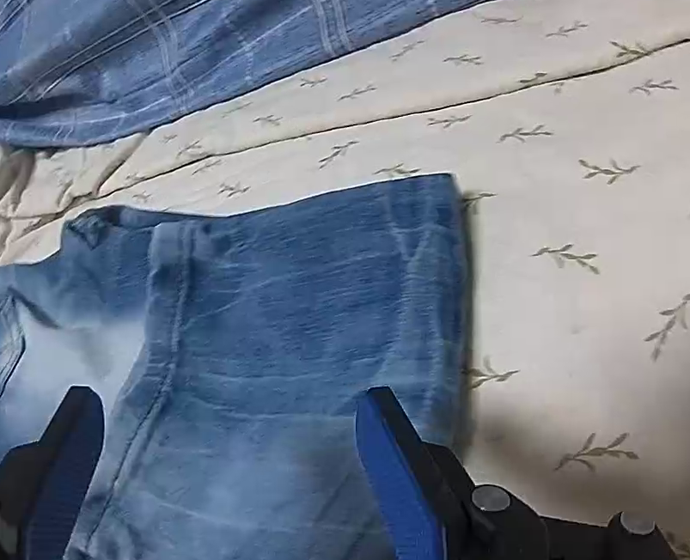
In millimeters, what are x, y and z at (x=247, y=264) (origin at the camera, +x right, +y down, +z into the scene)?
(-44, -7, 235)

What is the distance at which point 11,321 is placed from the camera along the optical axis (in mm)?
293

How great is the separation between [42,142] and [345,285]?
1.484 ft

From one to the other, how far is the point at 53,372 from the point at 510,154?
265 mm

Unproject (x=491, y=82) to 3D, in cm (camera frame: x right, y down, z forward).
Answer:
(8.7, -10.8, 27.7)

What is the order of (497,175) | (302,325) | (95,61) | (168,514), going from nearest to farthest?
(168,514), (302,325), (497,175), (95,61)

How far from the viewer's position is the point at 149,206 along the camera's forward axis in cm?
37.2

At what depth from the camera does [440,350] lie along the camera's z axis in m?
0.176

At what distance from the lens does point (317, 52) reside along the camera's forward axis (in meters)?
0.377

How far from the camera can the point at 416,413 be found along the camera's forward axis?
16.6 cm

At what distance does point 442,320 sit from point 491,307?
29 mm

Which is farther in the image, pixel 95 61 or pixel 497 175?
pixel 95 61

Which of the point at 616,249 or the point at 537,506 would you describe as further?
the point at 616,249

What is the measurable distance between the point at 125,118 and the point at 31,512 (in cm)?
47.5

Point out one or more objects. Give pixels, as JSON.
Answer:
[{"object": "cream sheet", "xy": [689, 250]}]

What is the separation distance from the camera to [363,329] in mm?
195

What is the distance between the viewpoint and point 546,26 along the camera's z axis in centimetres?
27.9

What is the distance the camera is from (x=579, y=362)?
17.1 cm
